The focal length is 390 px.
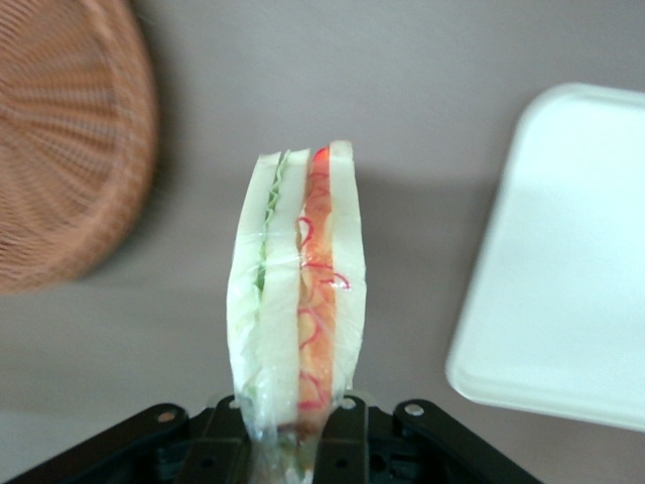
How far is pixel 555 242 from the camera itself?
30.8cm

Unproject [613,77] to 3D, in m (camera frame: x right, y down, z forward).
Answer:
(0.198, -0.117, 0.268)

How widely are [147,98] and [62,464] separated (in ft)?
0.72

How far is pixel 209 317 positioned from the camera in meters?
0.36

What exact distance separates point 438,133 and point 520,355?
0.21 meters

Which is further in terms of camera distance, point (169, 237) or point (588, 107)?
point (169, 237)

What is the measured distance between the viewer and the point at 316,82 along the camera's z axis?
0.927 ft

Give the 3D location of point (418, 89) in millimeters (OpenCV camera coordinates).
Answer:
(67, -113, 279)

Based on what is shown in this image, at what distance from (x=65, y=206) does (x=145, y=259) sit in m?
0.07

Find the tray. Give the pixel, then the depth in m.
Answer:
(564,263), 0.313 m

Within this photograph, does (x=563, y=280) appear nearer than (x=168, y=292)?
Yes

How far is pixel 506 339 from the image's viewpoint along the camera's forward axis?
340 millimetres

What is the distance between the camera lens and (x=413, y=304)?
1.106ft

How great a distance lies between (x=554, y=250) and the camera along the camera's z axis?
31.0cm

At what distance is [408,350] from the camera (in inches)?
13.89

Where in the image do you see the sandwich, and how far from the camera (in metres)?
(297, 293), 0.131 metres

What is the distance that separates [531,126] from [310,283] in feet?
0.77

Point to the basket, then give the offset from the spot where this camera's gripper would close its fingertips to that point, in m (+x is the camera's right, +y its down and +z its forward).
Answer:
(61, 140), offset (-0.189, -0.134, 0.133)

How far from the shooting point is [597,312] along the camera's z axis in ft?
1.06

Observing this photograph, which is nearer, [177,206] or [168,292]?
[177,206]
